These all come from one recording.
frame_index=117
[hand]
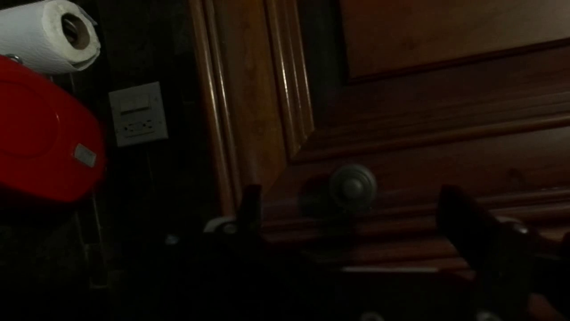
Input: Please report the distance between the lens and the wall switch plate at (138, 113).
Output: 65 centimetres
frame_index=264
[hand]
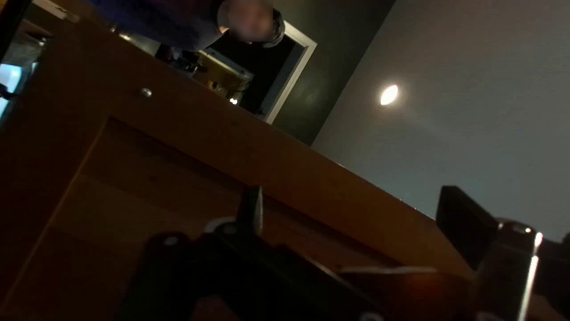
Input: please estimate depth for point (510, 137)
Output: 176 centimetres
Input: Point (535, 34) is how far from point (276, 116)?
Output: 220 centimetres
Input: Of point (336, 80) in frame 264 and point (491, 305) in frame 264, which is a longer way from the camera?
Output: point (336, 80) in frame 264
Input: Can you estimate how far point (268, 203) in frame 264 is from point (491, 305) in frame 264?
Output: 12 centimetres
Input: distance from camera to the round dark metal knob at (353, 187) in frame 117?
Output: 18 centimetres
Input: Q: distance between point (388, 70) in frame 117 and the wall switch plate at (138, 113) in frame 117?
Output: 58 centimetres
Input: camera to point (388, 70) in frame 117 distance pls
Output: 20 centimetres
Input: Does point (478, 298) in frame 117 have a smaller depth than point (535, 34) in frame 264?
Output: yes
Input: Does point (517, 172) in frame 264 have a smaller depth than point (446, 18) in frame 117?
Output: no
